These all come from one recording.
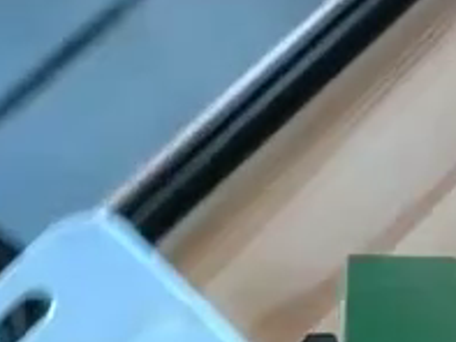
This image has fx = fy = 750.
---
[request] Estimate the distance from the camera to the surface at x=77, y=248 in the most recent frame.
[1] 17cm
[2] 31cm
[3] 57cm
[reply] 2
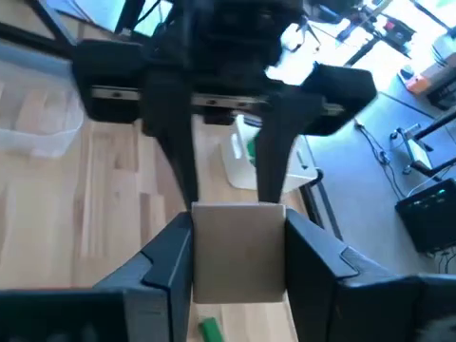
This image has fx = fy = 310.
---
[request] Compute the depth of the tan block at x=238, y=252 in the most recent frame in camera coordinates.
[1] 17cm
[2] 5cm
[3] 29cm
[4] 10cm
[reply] 4
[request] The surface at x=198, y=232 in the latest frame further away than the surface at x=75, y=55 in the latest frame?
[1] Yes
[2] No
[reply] 2
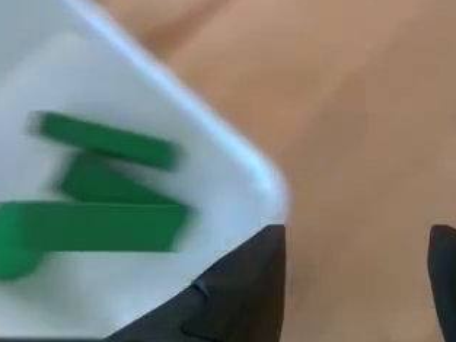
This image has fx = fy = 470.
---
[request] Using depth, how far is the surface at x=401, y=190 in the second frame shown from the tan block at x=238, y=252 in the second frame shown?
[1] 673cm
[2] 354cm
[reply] 2
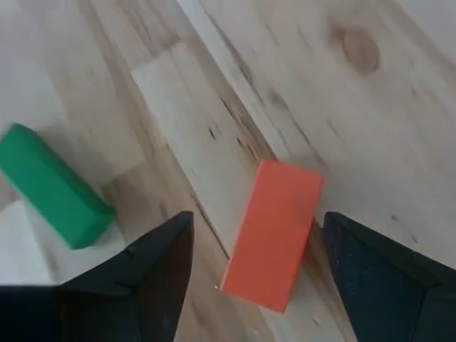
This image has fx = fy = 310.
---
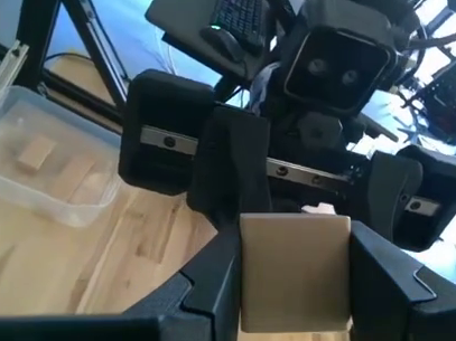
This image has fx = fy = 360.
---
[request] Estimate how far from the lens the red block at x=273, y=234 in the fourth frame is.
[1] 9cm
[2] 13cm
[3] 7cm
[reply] 2
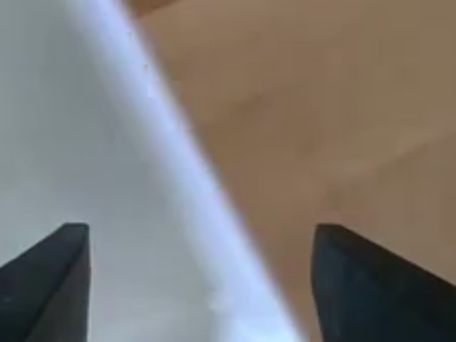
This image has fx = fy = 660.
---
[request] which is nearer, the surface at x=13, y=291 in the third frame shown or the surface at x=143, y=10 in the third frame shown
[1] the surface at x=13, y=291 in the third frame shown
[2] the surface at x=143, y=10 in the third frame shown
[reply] 1
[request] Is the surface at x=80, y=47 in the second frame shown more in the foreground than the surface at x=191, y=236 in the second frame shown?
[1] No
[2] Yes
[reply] 1
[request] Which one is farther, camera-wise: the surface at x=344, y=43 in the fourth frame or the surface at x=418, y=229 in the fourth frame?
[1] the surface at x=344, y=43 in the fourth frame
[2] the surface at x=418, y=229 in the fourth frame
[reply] 1
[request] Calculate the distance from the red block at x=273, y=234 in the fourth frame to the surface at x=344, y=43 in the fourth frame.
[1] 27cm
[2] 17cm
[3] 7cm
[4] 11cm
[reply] 4
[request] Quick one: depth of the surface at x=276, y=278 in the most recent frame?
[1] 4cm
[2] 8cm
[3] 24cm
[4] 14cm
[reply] 3
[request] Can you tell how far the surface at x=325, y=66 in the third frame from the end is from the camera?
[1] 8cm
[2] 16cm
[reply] 2
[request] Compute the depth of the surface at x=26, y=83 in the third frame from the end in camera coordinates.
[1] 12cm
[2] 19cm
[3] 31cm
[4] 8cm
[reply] 2
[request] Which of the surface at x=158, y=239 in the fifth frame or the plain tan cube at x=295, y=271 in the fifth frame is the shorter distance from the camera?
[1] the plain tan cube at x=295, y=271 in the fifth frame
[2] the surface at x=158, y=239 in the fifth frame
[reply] 1
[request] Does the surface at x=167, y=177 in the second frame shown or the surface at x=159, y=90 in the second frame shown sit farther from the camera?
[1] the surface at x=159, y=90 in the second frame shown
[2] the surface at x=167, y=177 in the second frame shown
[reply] 2
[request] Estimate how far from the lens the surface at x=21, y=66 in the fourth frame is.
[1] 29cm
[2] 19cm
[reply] 2
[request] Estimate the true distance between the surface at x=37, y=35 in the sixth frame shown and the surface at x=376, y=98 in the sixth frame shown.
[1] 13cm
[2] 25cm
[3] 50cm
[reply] 1
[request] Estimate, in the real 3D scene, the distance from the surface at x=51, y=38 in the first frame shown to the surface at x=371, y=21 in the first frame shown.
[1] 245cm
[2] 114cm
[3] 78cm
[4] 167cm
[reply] 4
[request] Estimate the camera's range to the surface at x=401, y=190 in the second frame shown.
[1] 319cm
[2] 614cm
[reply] 1
